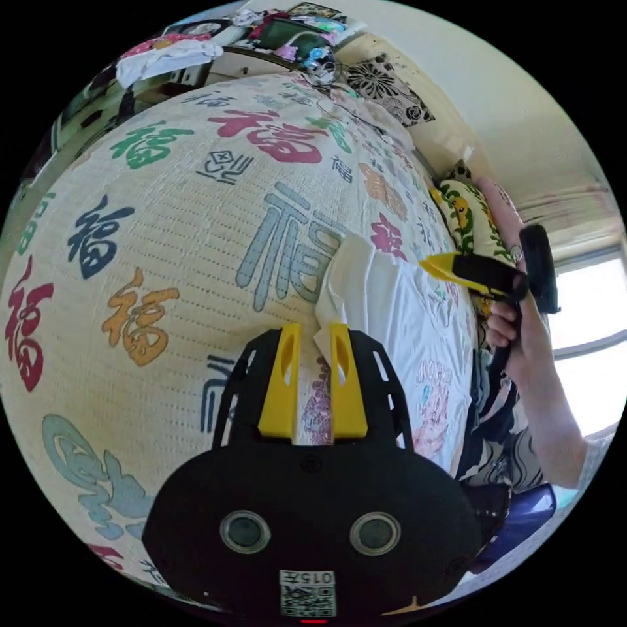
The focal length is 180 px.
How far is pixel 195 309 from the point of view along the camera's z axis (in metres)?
0.116

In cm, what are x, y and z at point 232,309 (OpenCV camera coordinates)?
(-6.4, -0.8, 13.2)

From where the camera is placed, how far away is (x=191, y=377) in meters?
0.108

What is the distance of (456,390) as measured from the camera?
0.435 metres

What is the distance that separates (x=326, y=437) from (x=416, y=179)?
3.171 feet

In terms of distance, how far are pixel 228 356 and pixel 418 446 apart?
37.0 centimetres

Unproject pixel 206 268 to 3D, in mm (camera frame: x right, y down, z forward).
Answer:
(-84, -41, 123)

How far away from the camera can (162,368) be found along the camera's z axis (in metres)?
0.096

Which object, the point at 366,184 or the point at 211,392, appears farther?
the point at 366,184

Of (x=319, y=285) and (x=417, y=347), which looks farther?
(x=417, y=347)

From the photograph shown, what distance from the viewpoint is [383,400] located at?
71 mm

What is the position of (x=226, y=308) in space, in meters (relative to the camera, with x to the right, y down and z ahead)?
(-0.068, -0.009, 0.129)

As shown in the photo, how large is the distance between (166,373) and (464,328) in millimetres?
849

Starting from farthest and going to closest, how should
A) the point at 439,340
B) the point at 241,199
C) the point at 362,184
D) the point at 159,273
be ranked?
the point at 439,340 > the point at 362,184 > the point at 241,199 > the point at 159,273

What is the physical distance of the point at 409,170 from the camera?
57.2 centimetres

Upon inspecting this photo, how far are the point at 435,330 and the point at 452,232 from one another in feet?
2.411

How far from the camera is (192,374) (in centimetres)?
10.8

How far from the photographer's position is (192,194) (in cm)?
11.8

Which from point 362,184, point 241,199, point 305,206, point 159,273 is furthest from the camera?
point 362,184

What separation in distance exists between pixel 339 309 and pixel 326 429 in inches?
4.90

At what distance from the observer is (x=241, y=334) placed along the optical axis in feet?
0.439

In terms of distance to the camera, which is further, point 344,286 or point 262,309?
point 344,286

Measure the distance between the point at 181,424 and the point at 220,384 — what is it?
0.043 m
